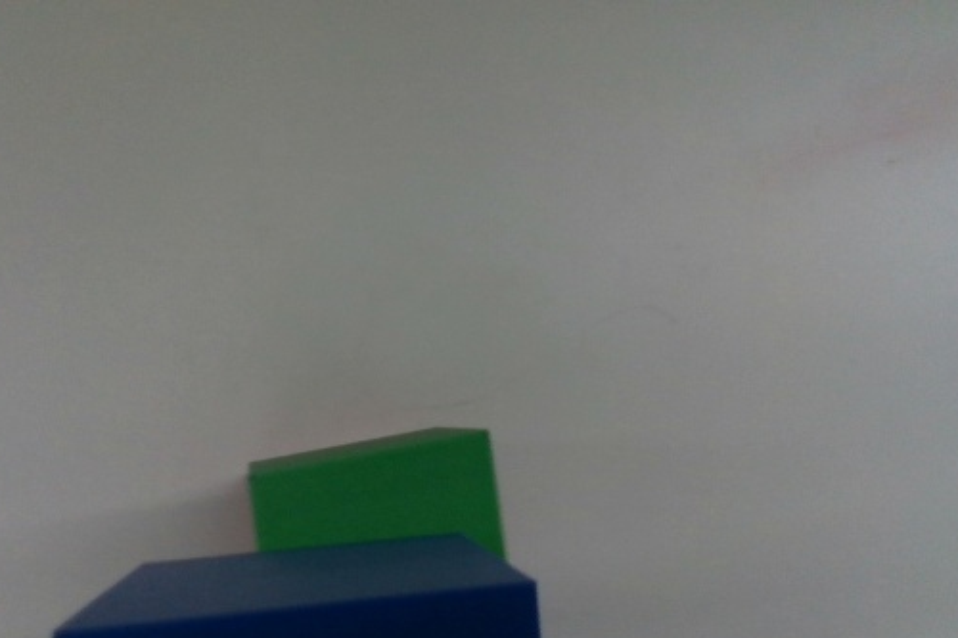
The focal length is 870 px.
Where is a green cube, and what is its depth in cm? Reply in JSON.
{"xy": [374, 493], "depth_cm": 22.0}
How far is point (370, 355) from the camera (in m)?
0.26
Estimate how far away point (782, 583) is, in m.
0.28
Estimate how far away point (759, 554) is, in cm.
27.5
